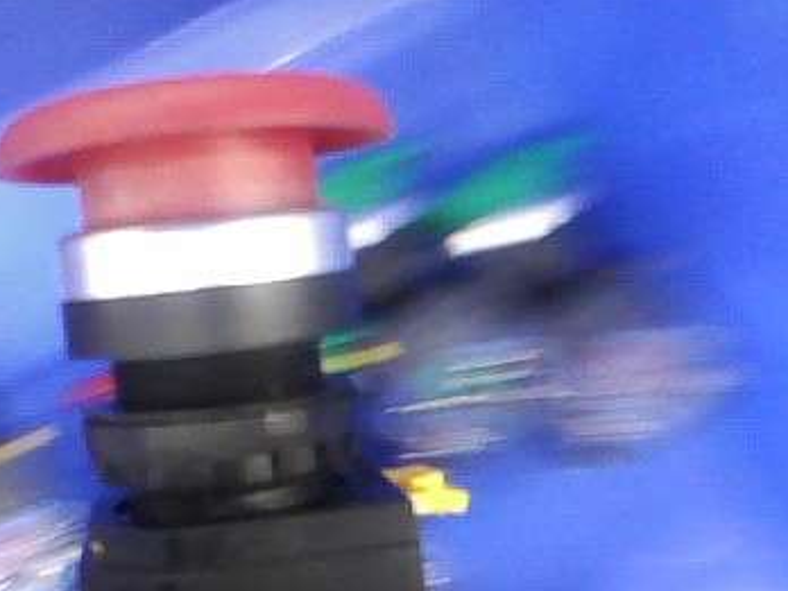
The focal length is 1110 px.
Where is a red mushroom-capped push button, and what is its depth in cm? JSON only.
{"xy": [195, 148], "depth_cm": 9.5}
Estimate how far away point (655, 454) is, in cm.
29.6
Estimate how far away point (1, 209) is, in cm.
29.4
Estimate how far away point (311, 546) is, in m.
0.100
